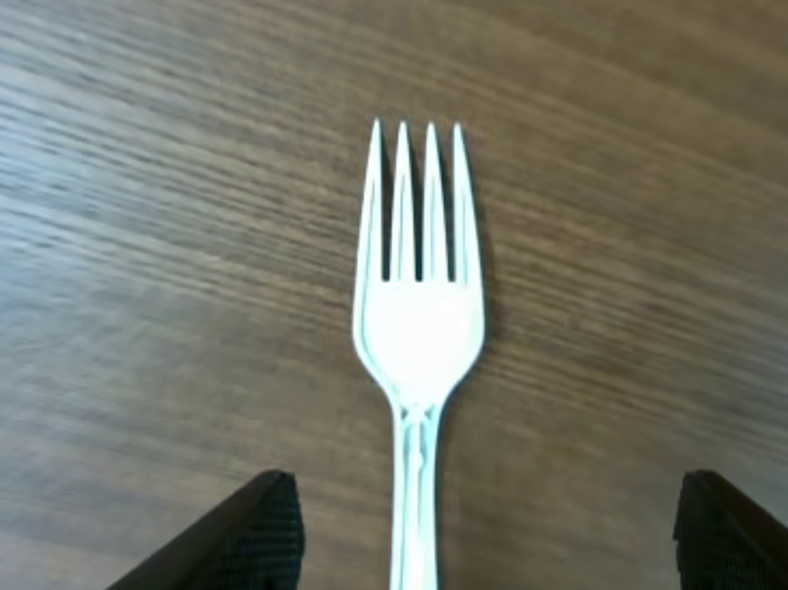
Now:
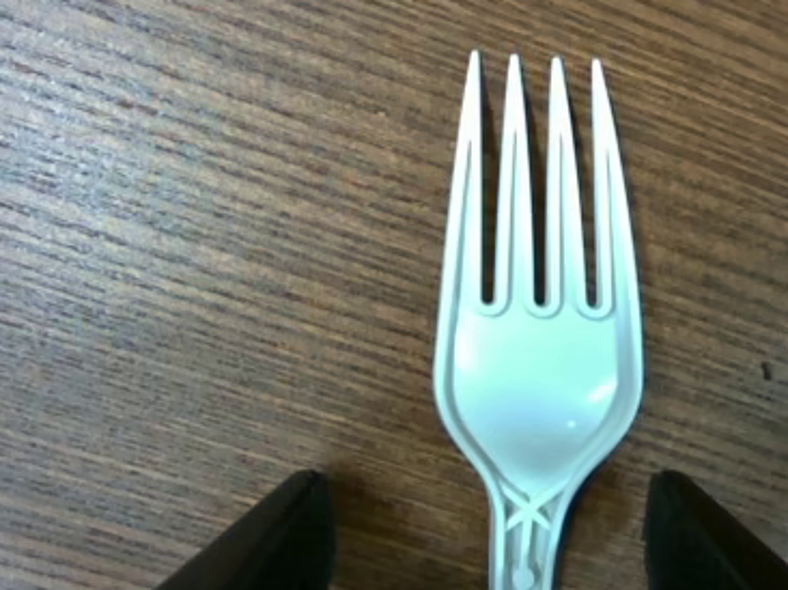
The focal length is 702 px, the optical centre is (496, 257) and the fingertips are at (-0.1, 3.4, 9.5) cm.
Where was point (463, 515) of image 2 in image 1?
[376, 423]
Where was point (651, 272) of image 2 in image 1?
[496, 262]
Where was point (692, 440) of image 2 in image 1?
[525, 370]
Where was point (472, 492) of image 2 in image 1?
[381, 406]
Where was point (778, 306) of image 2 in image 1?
[581, 282]
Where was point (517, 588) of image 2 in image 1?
[412, 467]
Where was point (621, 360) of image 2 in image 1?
[474, 319]
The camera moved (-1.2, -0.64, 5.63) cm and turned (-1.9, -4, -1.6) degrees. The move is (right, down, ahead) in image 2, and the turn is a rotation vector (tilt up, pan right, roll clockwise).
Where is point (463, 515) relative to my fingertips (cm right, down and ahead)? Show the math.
In image 1: (376, 423)
Lens distortion: small
Without the rotation = (376, 423) rotated by (1.9, 4, 1.6) degrees = (422, 394)
Disparity in y = 394 − 515 = -121 px
Pixels from centre = 394 − 257 = 137 px
Depth = (focal length × move down − pixels from centre × move ahead) ÷ disparity = (702 × (-0.64) − 137 × 5.63) ÷ (-121) = (-449.28 − 771.31) ÷ (-121) = -1220.59 ÷ (-121) = 10.1 cm
Right of the camera = (x − centre x) × depth ÷ focal length = (463 − 496) × 10.1 ÷ 702 = -0.5 cm
Down from the camera = (y − centre y) × depth ÷ focal length = (515 − 257) × 10.1 ÷ 702 = 3.7 cm
From the fingertips = (right, down, depth) − fingertips = (-0.5, 3.7, 10.1) − (-0.1, 3.4, 9.5) = (-0.4, 0.3, 0.6) cm
Between the fingers? yes
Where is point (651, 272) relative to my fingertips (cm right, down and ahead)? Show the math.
In image 1: (496, 262)
Lens distortion: small
Without the rotation = (496, 262) rotated by (1.9, 4, 1.6) degrees = (545, 239)
Disparity in x = 545 − 651 = -106 px
Pixels from centre = 545 − 496 = 49 px
Depth = (focal length × move right − pixels from centre × move ahead) ÷ disparity = (702 × (-1.2) − 49 × 5.63) ÷ (-106) = (-842.4 − 275.87) ÷ (-106) = -1118.27 ÷ (-106) = 10.5 cm
Right of the camera = (x − centre x) × depth ÷ focal length = (651 − 496) × 10.5 ÷ 702 = 2.3 cm
Down from the camera = (y − centre y) × depth ÷ focal length = (272 − 257) × 10.5 ÷ 702 = 0.2 cm
From the fingertips = (right, down, depth) − fingertips = (2.3, 0.2, 10.5) − (-0.1, 3.4, 9.5) = (2.4, -3.2, 1.0) cm
Between the fingers? no
